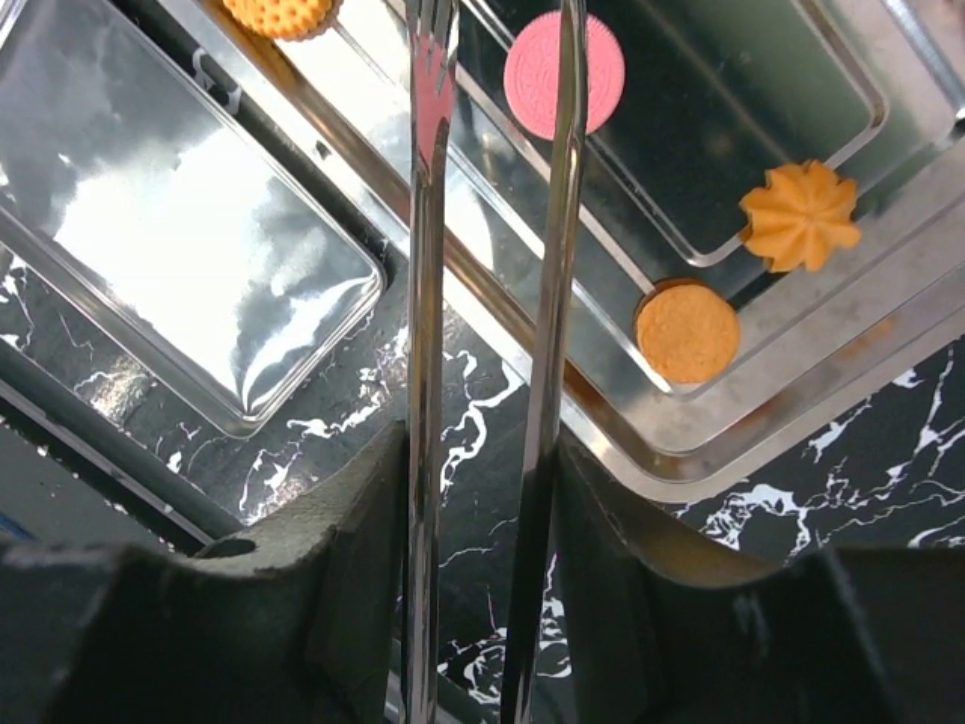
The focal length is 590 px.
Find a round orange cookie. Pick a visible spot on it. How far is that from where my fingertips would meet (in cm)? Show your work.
Where the fingertips would meet: pixel (481, 445), depth ≈ 14.9 cm
Round orange cookie: pixel (688, 331), depth ≈ 24.8 cm
Ahead = object depth - fingertip depth = 24.8 - 14.9 = 9.9 cm
Right of the fingertips ≈ 8.6 cm
Down from the fingertips ≈ -3.5 cm
Total distance = sqrt(ahead^2 + right^2 + down^2) = sqrt(9.9^2 + 8.6^2 + (-3.5)^2) = 13.6 cm
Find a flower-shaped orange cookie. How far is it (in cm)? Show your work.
Pixel: (799, 217)
Opposite edges: (795, 164), (805, 268)
Apparent span = sqrt((805 - 795)^2 + (268 - 164)^2) = 104 px
True span ≈ 4.1 cm
Depth = focal length * true span / apparent span = 590 * 4.1 / 104 = 23.3 cm
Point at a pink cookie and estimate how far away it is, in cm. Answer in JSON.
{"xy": [531, 76], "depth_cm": 22.2}
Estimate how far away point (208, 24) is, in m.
0.225
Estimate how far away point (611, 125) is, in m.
0.231
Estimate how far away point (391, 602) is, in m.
0.110
